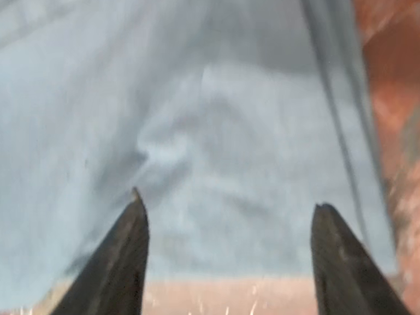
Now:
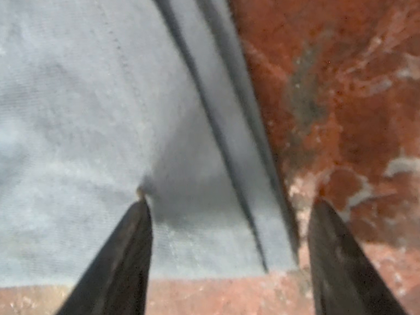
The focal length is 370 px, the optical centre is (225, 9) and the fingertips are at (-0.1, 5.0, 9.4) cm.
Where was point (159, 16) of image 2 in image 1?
[318, 74]
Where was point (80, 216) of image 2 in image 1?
[221, 223]
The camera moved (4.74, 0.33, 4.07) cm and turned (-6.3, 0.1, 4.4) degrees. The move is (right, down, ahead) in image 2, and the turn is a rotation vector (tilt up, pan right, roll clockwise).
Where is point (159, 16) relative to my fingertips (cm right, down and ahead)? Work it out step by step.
Match in image 1: (318, 74)
Lens distortion: small
Corrected for the turn = (318, 74) rotated by (6.3, -0.1, -4.4) degrees = (319, 26)
Parallax in x = 319 - 159 = 160 px
Pixels from centre = 319 - 225 = 94 px
Depth = (focal length * move right - pixels from centre * move ahead) / parallax = (370 * 4.74 - 94 * 4.07) / 160 = (1753.8 - 382.58) / 160 = 1371.22 / 160 = 8.6 cm
Right of the camera = (x - centre x) * depth / focal length = (159 - 225) * 8.6 / 370 = -1.5 cm
Down from the camera = (y - centre y) * depth / focal length = (16 - 9) * 8.6 / 370 = 0.2 cm
Offset = (right, down, depth) - fingertips = (-1.5, 0.2, 8.6) - (-0.1, 5.0, 9.4) = (-1.4, -4.8, -0.8) cm
Is that point where the fingertips would close? no
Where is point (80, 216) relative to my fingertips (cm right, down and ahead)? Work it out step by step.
Match in image 1: (221, 223)
Lens distortion: small
Corrected for the turn = (221, 223) rotated by (6.3, -0.1, -4.4) degrees = (235, 172)
Parallax in x = 235 - 80 = 155 px
Pixels from centre = 235 - 225 = 10 px
Depth = (focal length * move right - pixels from centre * move ahead) / parallax = (370 * 4.74 - 10 * 4.07) / 155 = (1753.8 - 40.7) / 155 = 1713.1 / 155 = 11.1 cm
Right of the camera ≈ -4.3 cm
Down from the camera ≈ 5.9 cm
Offset = (right, down, depth) - fingertips = (-4.3, 5.9, 11.1) - (-0.1, 5.0, 9.4) = (-4.2, 0.9, 1.7) cm
Is that point where the fingertips would close? maybe
